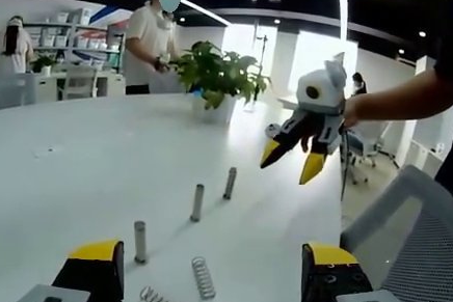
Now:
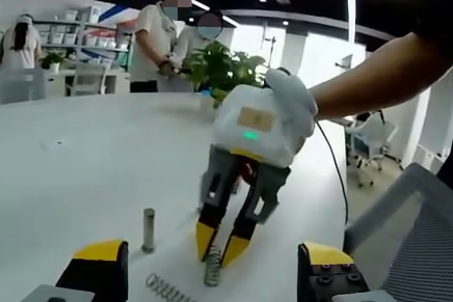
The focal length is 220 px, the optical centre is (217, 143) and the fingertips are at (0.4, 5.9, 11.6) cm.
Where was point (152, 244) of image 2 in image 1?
[144, 256]
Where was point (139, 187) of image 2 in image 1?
[132, 196]
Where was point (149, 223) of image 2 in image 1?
[139, 236]
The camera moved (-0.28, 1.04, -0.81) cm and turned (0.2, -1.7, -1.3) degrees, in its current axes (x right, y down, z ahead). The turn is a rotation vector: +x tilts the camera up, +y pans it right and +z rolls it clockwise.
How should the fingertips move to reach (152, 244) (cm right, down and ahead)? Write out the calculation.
In image 1: (144, 256)
Lens distortion: too large to triangulate
Estimated depth ≈ 22.1 cm
Right of the camera ≈ -7.3 cm
Down from the camera ≈ 11.3 cm
Offset = (right, down, depth) - fingertips = (-7.3, 11.3, 22.1) - (0.4, 5.9, 11.6) = (-7.7, 5.4, 10.5) cm
Between the fingers? no
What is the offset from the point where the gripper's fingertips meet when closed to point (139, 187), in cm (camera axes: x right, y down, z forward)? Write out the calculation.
In image 1: (132, 196)
Lens distortion: small
With the camera's turn undone = (132, 196) rotated by (-0.2, 1.7, 1.3) degrees = (138, 194)
Disparity in y = 194 - 187 = 7 px, too small to triangulate
Estimated depth ≈ 34.5 cm
Right of the camera ≈ -12.9 cm
Down from the camera ≈ 7.3 cm
Offset = (right, down, depth) - fingertips = (-12.9, 7.3, 34.5) - (0.4, 5.9, 11.6) = (-13.3, 1.4, 22.9) cm
Between the fingers? no
